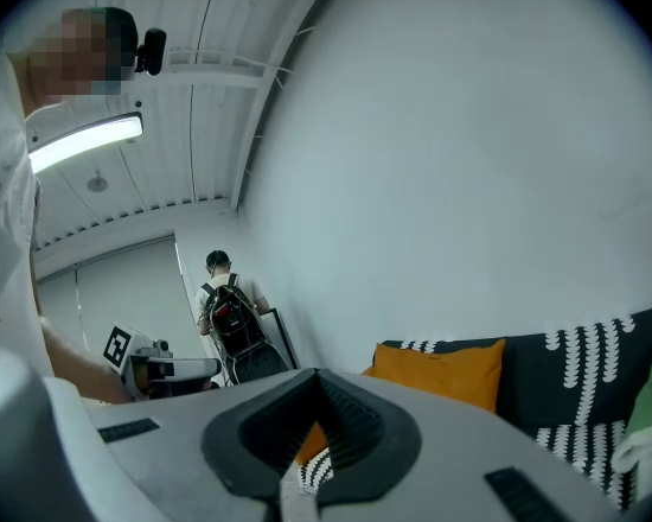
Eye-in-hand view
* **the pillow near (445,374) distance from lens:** 439 millimeters
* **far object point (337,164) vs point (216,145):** Point (216,145)
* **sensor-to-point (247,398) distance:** 64 millimeters
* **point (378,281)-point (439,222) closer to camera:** Point (439,222)
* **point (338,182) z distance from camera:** 954 millimeters
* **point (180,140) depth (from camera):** 1303 millimeters
